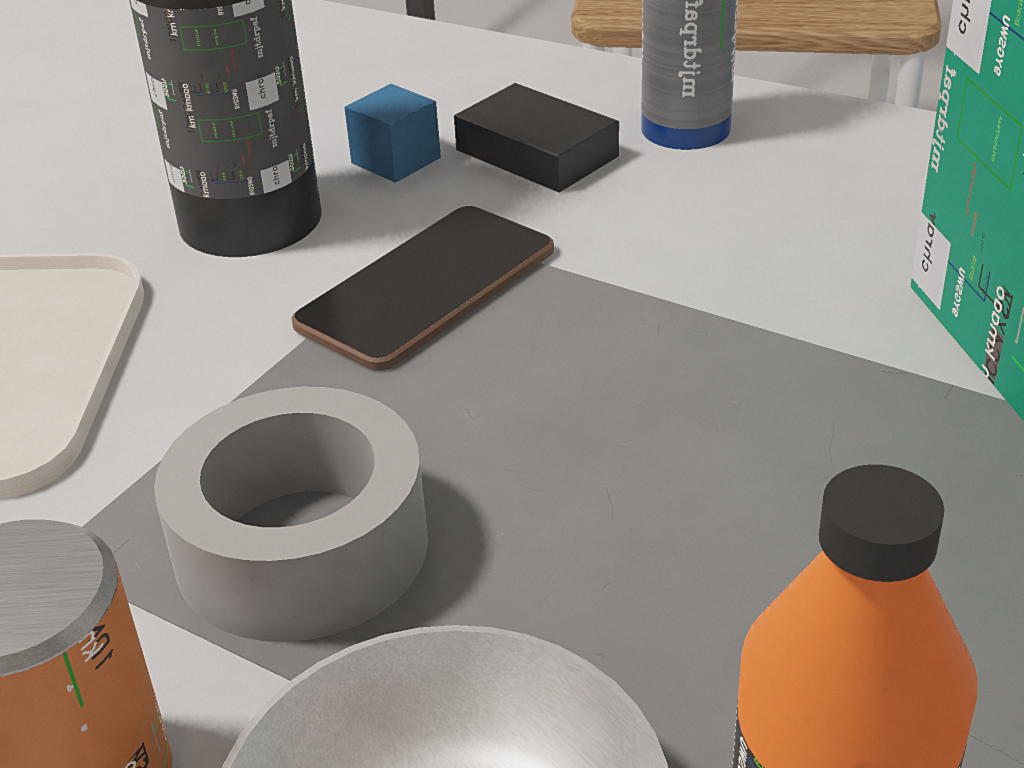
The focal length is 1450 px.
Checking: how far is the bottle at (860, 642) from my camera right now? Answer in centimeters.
37.3 centimetres
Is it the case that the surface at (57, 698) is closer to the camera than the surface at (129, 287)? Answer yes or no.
yes
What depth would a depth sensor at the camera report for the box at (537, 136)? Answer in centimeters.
90.6 centimetres
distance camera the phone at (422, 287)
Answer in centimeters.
80.8 centimetres
